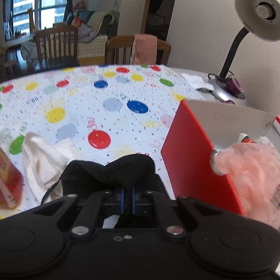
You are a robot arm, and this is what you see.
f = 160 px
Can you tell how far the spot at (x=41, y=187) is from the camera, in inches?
It's roughly 6.0 inches from the lens.
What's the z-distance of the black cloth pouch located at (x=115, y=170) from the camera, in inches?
Roughly 5.2 inches from the viewpoint.
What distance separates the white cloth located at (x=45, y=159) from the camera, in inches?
It's about 6.2 inches away.
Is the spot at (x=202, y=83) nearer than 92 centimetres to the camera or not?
yes
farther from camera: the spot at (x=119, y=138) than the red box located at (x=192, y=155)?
yes
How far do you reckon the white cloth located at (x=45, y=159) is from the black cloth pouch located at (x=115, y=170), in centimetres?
The distance is about 9.0 centimetres.
